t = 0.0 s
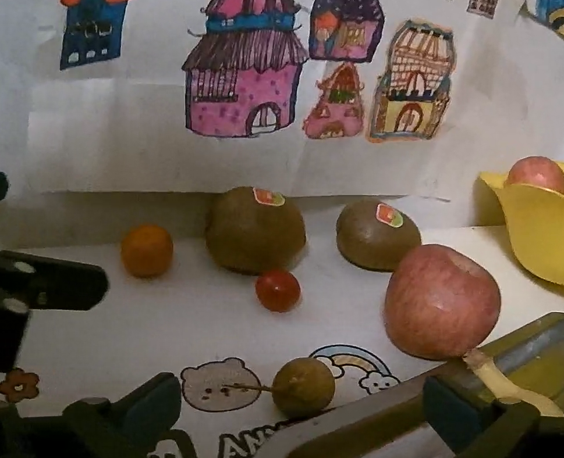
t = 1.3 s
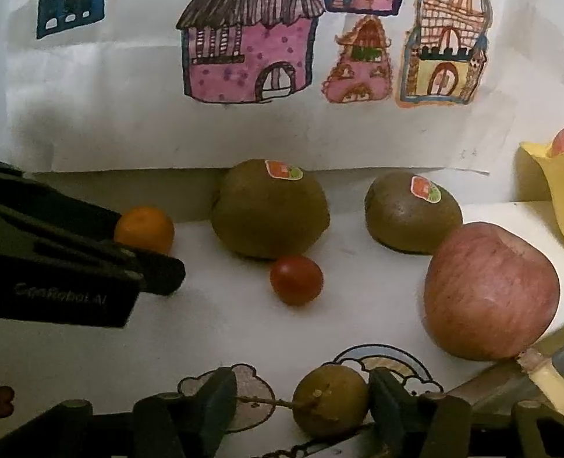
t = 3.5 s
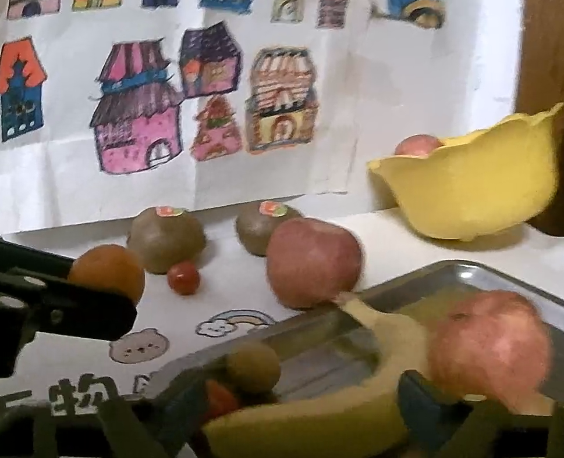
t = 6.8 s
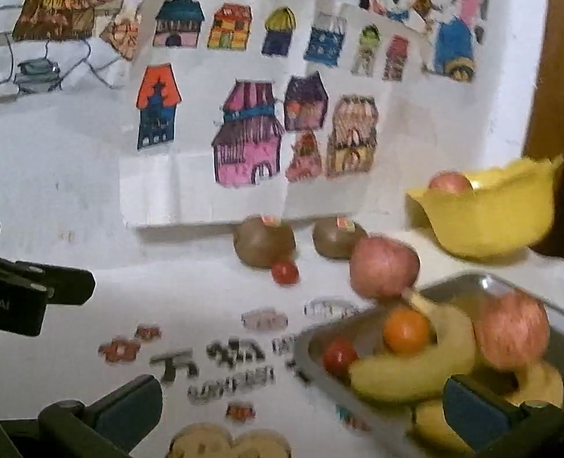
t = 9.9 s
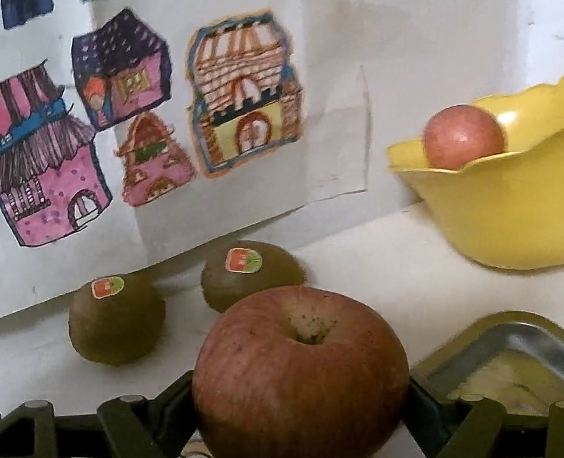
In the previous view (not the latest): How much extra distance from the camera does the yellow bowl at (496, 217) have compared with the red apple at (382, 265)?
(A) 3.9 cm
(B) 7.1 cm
B

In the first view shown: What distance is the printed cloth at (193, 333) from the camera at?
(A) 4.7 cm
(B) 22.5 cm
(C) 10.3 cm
B

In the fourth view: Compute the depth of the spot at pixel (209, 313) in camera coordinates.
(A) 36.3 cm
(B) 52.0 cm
A

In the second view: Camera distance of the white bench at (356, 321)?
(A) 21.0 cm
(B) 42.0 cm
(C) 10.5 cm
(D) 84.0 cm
A

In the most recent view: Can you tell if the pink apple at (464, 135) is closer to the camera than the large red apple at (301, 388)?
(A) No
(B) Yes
A

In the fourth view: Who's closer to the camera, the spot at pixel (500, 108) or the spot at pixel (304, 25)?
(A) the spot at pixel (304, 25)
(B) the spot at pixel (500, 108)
A

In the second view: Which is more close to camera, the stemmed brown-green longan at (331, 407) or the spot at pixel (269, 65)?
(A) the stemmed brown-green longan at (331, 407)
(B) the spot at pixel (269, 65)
A

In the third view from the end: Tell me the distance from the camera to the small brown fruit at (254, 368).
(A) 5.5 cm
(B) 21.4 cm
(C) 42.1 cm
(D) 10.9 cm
B

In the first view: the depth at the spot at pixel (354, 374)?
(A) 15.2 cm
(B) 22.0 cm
B

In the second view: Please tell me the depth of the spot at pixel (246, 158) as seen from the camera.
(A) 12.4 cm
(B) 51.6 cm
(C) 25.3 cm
C

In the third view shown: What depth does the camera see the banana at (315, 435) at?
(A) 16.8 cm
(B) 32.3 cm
A

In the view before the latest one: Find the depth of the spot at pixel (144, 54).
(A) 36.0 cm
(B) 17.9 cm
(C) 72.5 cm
A

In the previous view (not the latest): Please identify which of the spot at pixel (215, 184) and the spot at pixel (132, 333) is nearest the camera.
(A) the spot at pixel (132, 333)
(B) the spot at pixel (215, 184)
A

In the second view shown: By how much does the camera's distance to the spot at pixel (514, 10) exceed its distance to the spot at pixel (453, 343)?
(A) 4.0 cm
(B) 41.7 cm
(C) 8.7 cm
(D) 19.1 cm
C

